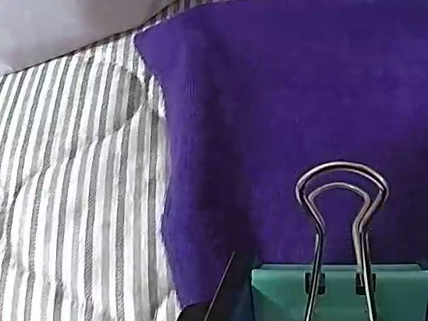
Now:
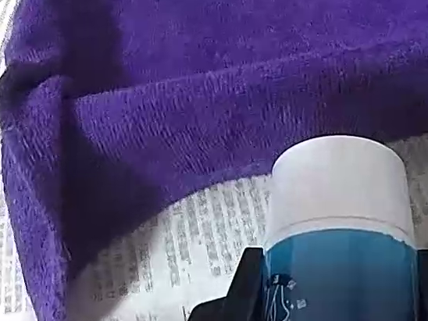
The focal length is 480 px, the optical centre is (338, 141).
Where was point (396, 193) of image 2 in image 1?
out of view
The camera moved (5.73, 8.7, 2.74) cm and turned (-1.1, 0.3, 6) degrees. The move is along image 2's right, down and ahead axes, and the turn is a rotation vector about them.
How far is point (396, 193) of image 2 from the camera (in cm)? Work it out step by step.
Same point in image 1: out of view, so can't triangulate
Depth by eye ≈ 10.8 cm
